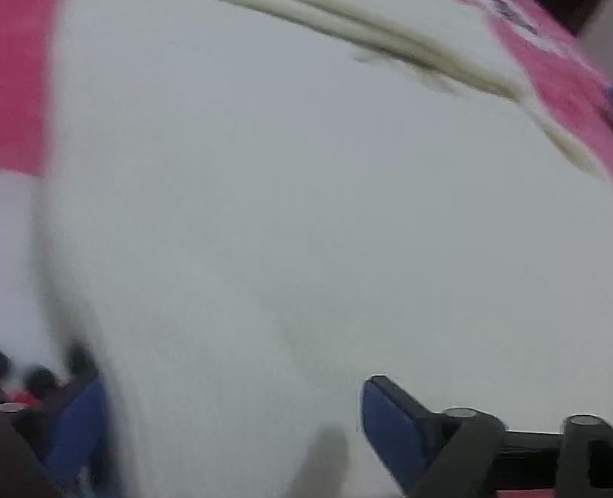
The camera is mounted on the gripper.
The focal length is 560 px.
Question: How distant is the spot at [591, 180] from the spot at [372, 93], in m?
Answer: 0.220 m

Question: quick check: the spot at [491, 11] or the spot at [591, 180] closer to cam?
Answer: the spot at [591, 180]

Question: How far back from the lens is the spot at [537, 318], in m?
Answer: 0.254 m

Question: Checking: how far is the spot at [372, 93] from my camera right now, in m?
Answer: 0.342 m

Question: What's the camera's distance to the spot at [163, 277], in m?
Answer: 0.174 m

